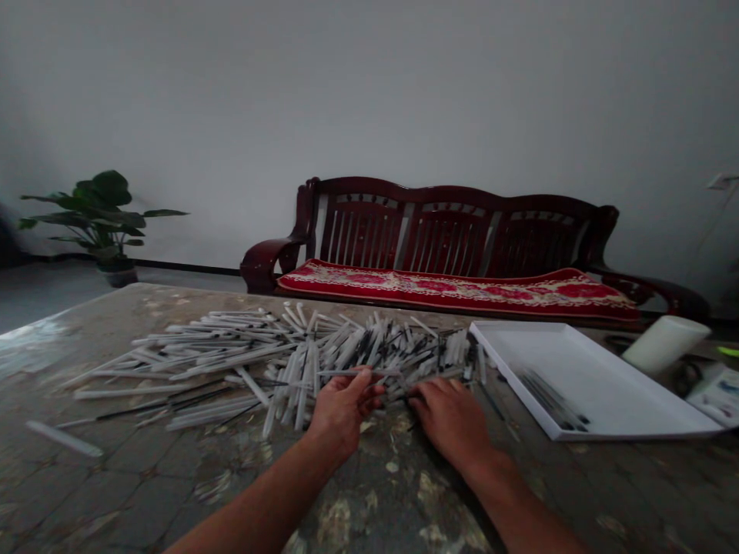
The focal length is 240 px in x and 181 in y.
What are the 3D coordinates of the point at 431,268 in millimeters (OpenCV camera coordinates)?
(380, -73, 1476)

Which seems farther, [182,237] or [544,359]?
[182,237]

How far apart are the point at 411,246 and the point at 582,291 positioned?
3.005 ft

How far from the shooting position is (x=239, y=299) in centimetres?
66.5

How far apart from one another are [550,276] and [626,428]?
1277mm

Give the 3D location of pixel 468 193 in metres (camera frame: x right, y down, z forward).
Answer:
(0.550, -0.614, 1.324)

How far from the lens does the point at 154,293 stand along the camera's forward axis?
66.1cm

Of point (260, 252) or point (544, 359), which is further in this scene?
point (260, 252)

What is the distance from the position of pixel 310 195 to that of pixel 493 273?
1.214 meters

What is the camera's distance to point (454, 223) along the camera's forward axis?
1.394 meters

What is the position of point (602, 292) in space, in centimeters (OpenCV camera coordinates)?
(113.1, 9.6, 116.5)

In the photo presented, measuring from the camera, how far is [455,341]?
54.5 centimetres

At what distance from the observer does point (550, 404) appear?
409 millimetres

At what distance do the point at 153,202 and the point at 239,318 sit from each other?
1557 millimetres

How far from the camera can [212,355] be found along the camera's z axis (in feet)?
1.422

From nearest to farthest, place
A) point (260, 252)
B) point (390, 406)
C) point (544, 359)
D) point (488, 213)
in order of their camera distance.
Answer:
1. point (390, 406)
2. point (544, 359)
3. point (260, 252)
4. point (488, 213)

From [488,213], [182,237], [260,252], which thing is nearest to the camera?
[260,252]

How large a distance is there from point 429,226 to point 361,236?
0.403m

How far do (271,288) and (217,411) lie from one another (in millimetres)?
700

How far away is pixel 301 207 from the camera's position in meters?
1.348

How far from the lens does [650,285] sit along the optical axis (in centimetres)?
108.8

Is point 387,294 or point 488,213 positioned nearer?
point 387,294

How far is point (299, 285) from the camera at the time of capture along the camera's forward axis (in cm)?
102.5
